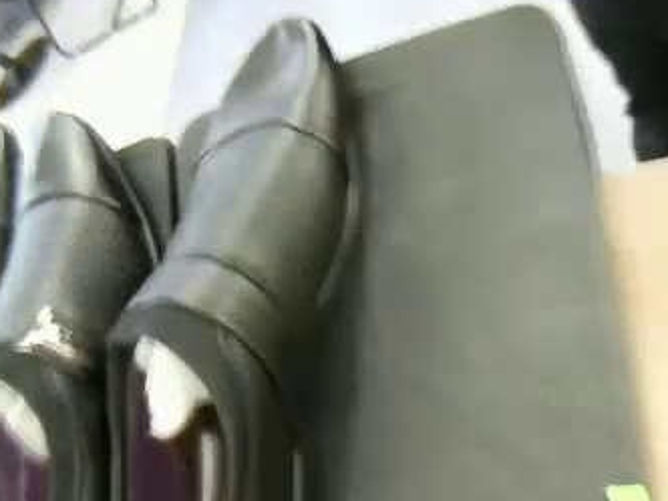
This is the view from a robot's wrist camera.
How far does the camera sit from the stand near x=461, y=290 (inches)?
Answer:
About 12.3 inches
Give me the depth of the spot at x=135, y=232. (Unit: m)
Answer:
About 0.381 meters
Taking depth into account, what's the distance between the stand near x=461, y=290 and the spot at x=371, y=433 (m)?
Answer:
About 0.076 meters
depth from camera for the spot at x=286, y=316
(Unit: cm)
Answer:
About 28.2 centimeters
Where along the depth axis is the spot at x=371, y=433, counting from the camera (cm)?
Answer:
About 32.1 centimeters
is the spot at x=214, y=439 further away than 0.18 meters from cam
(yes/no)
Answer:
Yes
